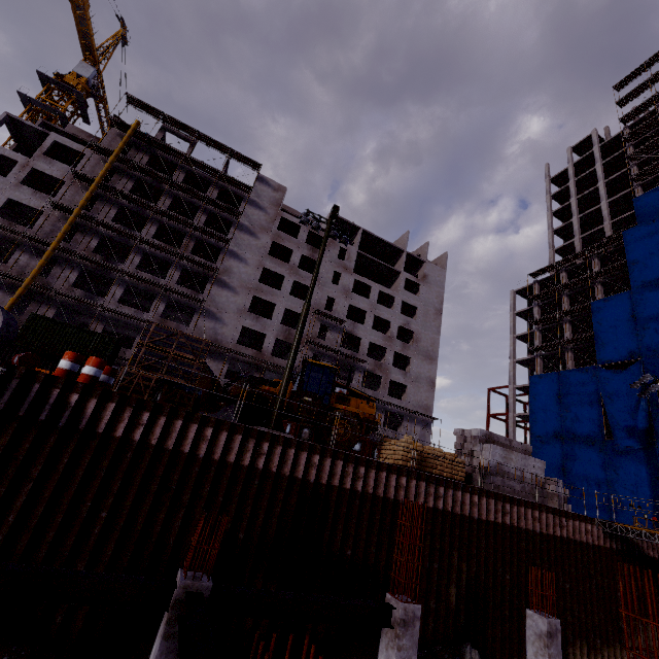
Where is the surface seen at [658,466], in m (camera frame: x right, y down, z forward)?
(28.92, 12.09, 28.97)

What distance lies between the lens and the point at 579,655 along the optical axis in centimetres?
1479

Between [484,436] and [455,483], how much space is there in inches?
166

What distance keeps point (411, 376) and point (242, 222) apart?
29.5 meters

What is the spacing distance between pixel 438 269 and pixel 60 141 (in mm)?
50028

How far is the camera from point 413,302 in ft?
160

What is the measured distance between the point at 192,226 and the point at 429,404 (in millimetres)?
37083

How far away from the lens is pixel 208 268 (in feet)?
119

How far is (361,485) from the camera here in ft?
41.7

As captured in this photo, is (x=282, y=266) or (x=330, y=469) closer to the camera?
(x=330, y=469)

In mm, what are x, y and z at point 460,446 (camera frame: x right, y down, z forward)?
(7371, 6562, 18500)

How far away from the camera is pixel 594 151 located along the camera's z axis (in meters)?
53.2

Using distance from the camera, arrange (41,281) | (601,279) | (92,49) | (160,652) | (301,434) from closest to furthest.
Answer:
1. (160,652)
2. (301,434)
3. (41,281)
4. (601,279)
5. (92,49)

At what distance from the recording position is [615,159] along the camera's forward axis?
5053 cm

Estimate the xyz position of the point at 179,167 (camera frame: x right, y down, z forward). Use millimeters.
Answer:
(-17704, -19165, 38938)

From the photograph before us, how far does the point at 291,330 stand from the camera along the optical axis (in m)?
39.3

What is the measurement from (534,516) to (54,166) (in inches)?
1920

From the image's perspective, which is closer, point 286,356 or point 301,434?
point 301,434

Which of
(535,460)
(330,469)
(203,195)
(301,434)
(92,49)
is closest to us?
(330,469)

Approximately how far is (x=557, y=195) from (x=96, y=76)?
78315 millimetres

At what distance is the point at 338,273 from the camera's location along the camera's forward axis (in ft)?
151

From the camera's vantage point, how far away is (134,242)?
34281mm

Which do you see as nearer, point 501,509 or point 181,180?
point 501,509
